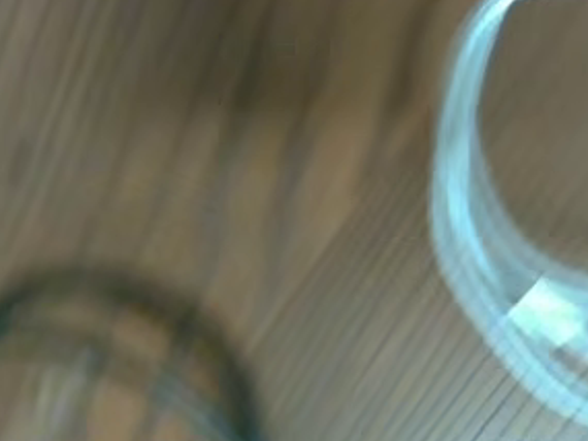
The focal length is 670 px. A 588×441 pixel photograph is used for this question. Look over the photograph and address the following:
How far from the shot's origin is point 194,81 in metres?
0.21

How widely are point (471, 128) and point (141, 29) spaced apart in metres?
0.10

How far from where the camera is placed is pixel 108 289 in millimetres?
220

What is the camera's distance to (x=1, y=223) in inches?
9.03

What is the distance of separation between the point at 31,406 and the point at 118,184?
8.4 centimetres

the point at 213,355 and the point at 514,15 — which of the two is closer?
the point at 514,15

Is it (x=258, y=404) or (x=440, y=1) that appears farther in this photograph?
(x=258, y=404)

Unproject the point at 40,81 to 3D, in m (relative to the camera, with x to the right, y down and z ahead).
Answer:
(-0.080, -0.044, 0.222)

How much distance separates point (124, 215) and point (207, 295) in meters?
0.04

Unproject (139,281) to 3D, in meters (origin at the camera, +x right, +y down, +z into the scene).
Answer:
(-0.049, 0.020, 0.217)

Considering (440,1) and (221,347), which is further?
(221,347)

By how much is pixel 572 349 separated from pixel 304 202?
0.09 meters

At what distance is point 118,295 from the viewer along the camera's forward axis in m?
0.22

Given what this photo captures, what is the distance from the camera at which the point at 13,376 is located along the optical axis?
232 millimetres

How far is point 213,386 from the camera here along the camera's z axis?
0.21 m

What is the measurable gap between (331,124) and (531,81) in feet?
0.19

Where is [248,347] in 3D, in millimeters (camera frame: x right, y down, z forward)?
(-14, 40, 208)

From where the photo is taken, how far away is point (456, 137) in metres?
0.19

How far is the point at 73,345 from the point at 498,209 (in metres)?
0.14

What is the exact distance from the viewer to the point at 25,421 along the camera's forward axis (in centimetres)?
23.2

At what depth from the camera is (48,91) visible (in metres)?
0.22
